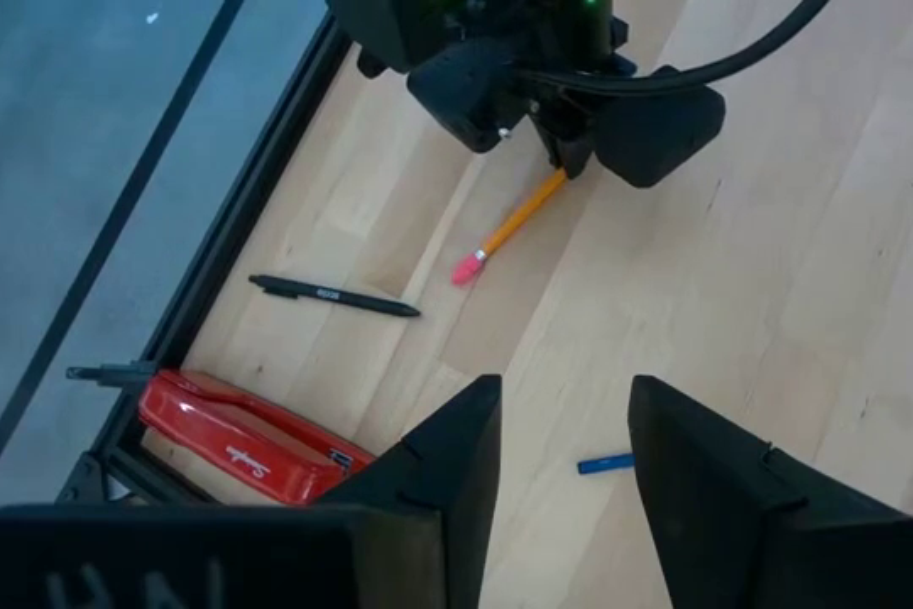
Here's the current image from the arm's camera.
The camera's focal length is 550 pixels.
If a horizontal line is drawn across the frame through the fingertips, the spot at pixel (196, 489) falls below it.
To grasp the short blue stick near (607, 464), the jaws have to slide right.
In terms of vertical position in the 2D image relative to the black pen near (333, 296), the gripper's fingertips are further down.
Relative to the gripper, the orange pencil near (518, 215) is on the left.
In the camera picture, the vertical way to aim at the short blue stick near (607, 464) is down.
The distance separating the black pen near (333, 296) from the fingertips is 12.9 in.
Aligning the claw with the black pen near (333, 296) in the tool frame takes 5.8 in to the left and 2.9 in down.
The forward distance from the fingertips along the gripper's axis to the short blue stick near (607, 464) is 7.4 in.
